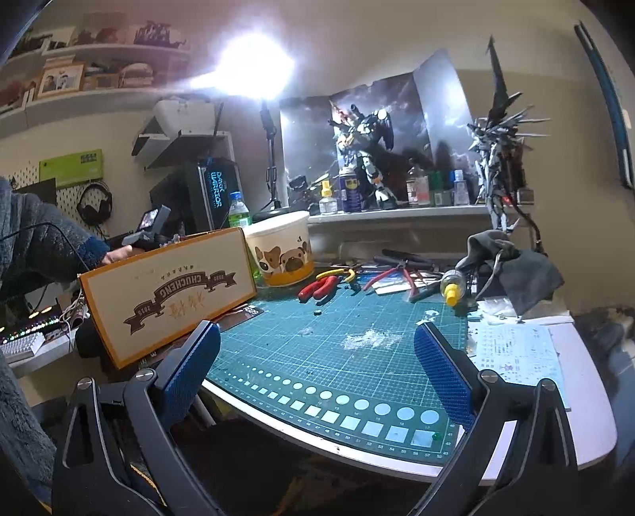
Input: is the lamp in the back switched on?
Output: Yes, the lamp is on and shining brightly.
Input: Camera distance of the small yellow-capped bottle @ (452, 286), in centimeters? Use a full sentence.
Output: In this image, the depth of the small yellow-capped bottle @ (452, 286) is roughly 34.0 centimetres.
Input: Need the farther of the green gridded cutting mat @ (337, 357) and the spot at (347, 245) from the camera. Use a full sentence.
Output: From the camera's viewpoint, the farther of the green gridded cutting mat @ (337, 357) and the spot at (347, 245) is the spot at (347, 245).
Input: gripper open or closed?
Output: It's open, with the two jaws spread wide apart.
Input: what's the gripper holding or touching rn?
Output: Nothing, there's no object between its jaws.
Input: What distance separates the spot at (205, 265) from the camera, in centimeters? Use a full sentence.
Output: Measured from the camera, the spot at (205, 265) is 41.8 centimetres away.
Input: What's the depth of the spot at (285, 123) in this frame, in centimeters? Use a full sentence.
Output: The distance from the camera to the spot at (285, 123) is 67.5 centimetres.
